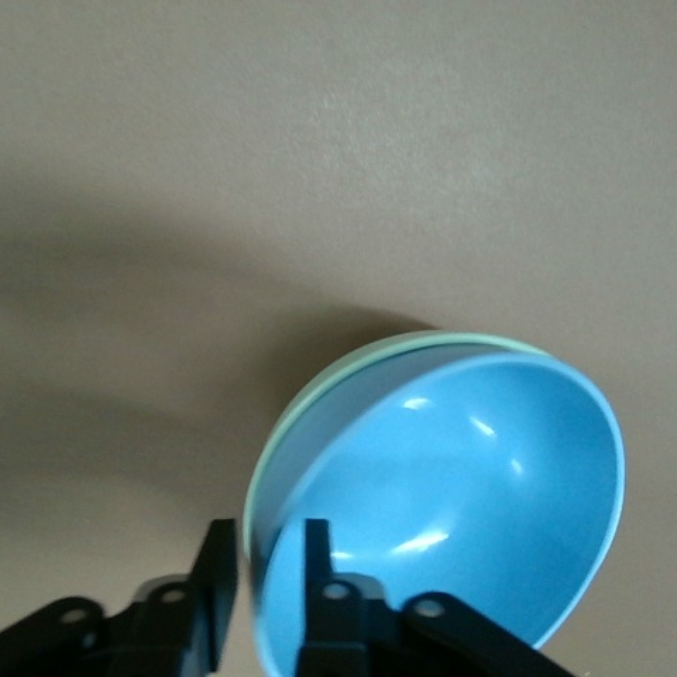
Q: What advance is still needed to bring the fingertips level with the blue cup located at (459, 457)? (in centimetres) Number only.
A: 6.1
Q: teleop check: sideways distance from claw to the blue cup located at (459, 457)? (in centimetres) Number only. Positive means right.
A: +7.3
